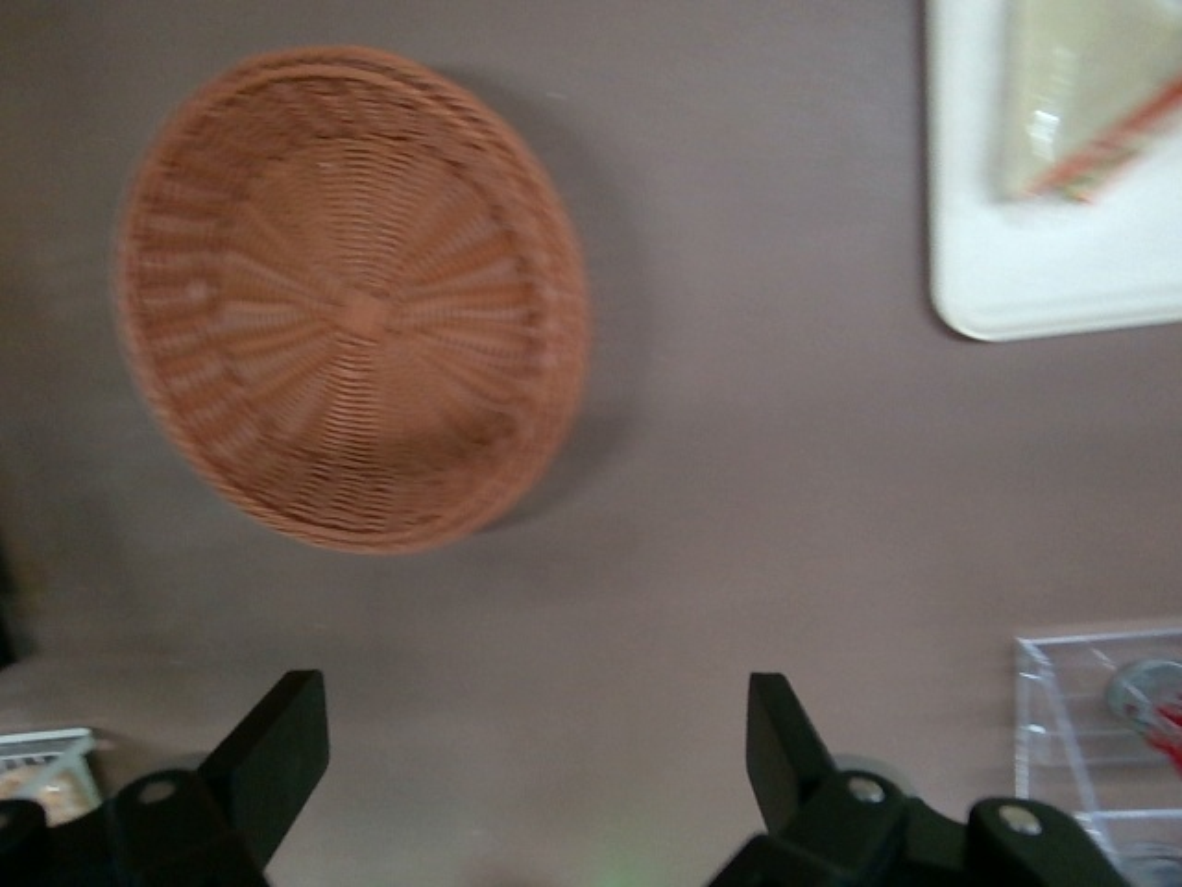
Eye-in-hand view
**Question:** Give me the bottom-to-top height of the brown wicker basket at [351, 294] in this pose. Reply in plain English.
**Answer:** As it sits, the brown wicker basket at [351, 294] is 5.9 centimeters tall.

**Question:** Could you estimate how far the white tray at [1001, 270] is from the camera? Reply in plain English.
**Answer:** From the lens, the white tray at [1001, 270] is about 41.5 centimeters away.

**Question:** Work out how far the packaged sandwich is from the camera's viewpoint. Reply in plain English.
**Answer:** The image puts the packaged sandwich at a depth of 38.4 centimeters.

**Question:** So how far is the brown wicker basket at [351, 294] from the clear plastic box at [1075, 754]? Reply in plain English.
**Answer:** A straight line from the brown wicker basket at [351, 294] to the clear plastic box at [1075, 754] would be 58.0 centimeters long.

